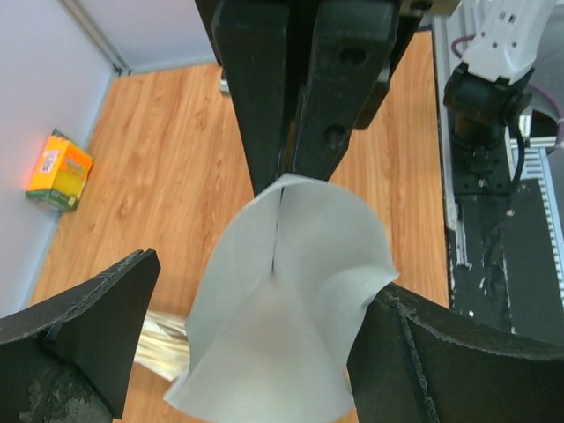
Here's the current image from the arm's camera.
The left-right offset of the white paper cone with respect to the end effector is 2 cm right.
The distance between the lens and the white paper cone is 11 cm.
